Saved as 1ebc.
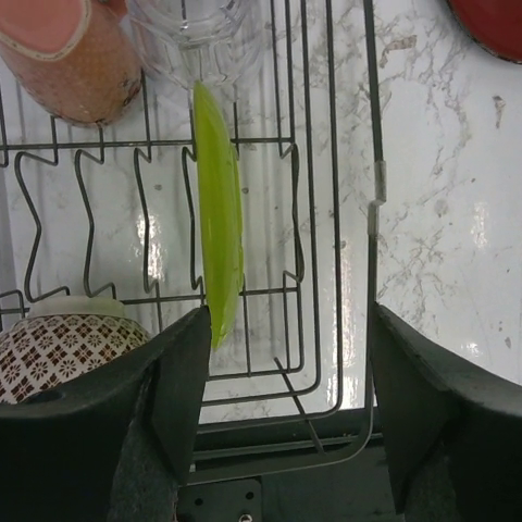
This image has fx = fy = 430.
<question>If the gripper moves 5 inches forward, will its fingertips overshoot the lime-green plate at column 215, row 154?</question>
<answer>yes</answer>
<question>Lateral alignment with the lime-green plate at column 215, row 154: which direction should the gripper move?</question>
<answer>left</answer>
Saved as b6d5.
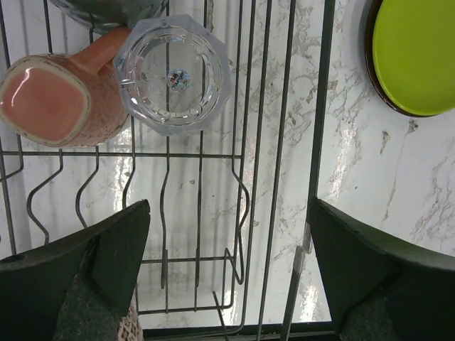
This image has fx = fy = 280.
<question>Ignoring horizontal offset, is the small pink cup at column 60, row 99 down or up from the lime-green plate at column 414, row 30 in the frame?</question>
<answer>down</answer>
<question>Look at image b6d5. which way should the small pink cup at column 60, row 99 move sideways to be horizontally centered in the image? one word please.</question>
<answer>right</answer>
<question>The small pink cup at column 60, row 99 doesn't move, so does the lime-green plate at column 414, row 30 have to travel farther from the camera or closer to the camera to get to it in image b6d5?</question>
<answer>closer</answer>
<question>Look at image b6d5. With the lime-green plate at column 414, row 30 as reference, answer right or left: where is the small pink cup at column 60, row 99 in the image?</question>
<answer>left</answer>
